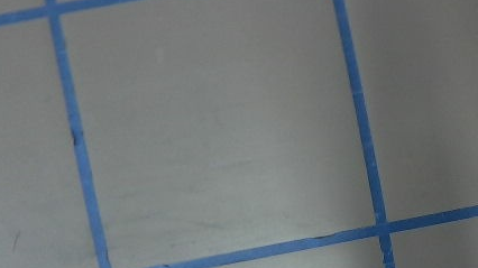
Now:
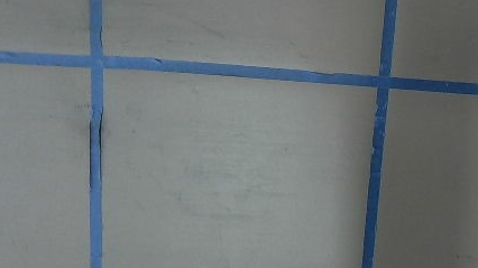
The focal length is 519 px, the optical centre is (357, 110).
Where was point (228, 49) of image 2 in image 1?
[229, 238]
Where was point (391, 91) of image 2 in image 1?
[392, 235]
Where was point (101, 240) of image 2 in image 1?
out of view
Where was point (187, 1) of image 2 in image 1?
[181, 204]
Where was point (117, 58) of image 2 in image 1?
out of view
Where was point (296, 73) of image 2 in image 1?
[298, 243]
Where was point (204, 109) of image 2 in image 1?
out of view
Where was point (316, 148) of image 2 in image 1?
out of view
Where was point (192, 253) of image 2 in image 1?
out of view
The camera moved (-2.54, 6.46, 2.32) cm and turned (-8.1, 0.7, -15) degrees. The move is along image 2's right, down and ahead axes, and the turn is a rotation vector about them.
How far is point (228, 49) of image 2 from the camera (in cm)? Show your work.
In image 1: (229, 238)
Lens distortion: small
Without the rotation = (229, 238) rotated by (8.1, -0.7, 15) degrees = (206, 126)
Parallax in y = 126 − 49 = 77 px
Pixels from centre = 126 − 110 = 16 px
Depth = (focal length × move down − pixels from centre × move ahead) ÷ parallax = (519 × 6.46 − 16 × 2.32) ÷ 77 = (3352.74 − 37.12) ÷ 77 = 3315.62 ÷ 77 = 43.1 cm
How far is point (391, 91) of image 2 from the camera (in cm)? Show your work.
In image 1: (392, 235)
Lens distortion: small
Without the rotation = (392, 235) rotated by (8.1, -0.7, 15) degrees = (362, 164)
Parallax in y = 164 − 91 = 73 px
Pixels from centre = 164 − 110 = 54 px
Depth = (focal length × move down − pixels from centre × move ahead) ÷ parallax = (519 × 6.46 − 54 × 2.32) ÷ 73 = (3352.74 − 125.28) ÷ 73 = 3227.46 ÷ 73 = 44.2 cm
